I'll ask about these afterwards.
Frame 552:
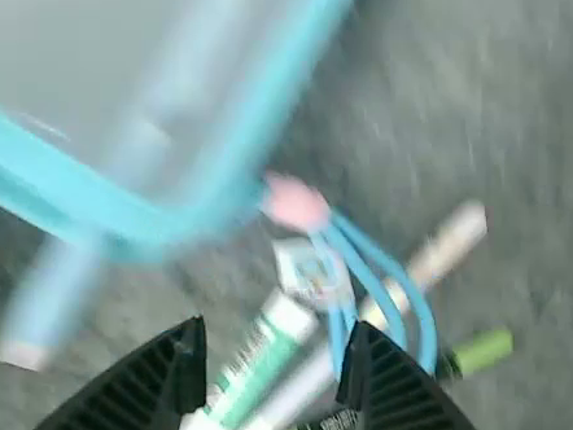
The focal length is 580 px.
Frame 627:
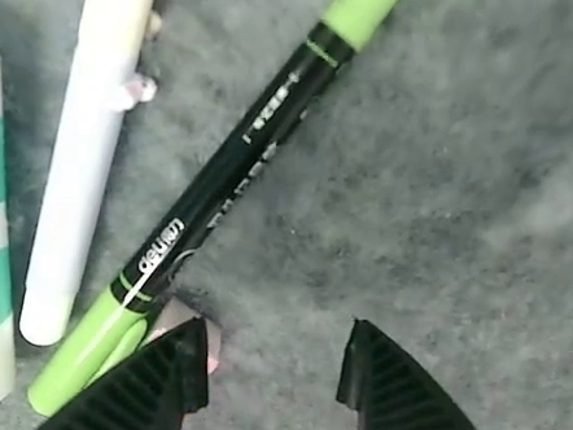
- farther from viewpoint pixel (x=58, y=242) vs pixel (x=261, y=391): Pixel (x=261, y=391)
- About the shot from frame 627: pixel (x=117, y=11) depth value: 11.7 cm
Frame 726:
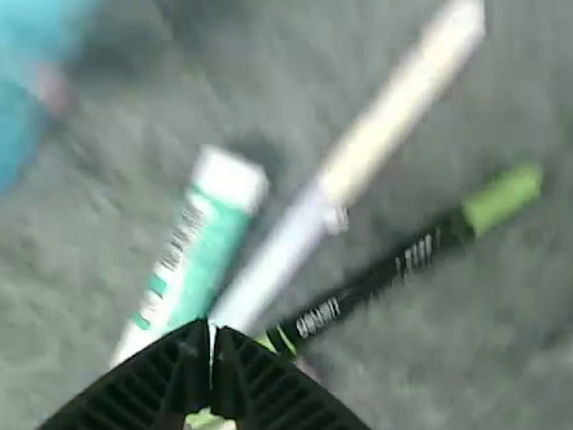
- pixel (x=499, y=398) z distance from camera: 20.4 cm
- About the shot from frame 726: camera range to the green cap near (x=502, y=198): 19.3 cm
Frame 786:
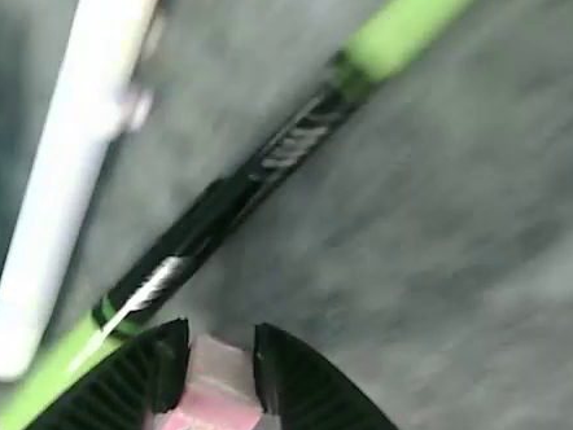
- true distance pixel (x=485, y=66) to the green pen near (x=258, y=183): 4.9 cm
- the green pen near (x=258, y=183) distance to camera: 11.9 cm
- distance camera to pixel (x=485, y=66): 11.7 cm
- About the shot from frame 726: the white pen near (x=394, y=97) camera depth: 18.3 cm
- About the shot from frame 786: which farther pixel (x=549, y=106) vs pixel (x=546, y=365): Pixel (x=546, y=365)
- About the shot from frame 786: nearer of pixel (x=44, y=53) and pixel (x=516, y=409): Pixel (x=44, y=53)
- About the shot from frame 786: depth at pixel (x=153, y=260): 12.4 cm
